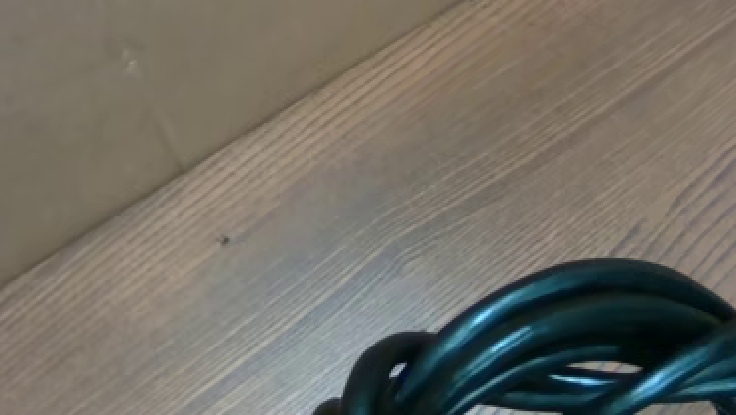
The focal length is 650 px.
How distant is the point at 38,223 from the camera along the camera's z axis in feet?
1.504

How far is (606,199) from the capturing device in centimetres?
48.2

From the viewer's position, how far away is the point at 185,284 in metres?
0.465

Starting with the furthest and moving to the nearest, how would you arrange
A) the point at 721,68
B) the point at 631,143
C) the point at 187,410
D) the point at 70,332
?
the point at 721,68 > the point at 631,143 > the point at 70,332 > the point at 187,410

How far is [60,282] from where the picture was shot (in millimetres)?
471

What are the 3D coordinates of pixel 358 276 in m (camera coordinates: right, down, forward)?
(-0.007, 0.050, 0.461)

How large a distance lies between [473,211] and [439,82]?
0.414ft

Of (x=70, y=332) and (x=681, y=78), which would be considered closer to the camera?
(x=70, y=332)

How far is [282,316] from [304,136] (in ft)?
0.507

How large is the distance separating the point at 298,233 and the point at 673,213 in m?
0.278

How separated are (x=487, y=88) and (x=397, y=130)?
85mm

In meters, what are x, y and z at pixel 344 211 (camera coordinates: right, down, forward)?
(-0.018, 0.004, 0.489)

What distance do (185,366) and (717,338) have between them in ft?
1.283

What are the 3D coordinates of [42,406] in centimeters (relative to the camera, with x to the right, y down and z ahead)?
(-21.9, 13.3, 42.5)

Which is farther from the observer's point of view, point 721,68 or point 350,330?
point 721,68

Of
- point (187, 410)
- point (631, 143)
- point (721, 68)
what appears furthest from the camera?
point (721, 68)

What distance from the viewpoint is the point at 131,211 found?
499 millimetres

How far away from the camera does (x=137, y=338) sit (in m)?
0.446

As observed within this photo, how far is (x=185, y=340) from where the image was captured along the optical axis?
1.455ft

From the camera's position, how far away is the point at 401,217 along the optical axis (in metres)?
0.484

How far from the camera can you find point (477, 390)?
0.306 ft

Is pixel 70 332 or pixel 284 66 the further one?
pixel 284 66

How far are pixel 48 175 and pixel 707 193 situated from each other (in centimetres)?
47.1
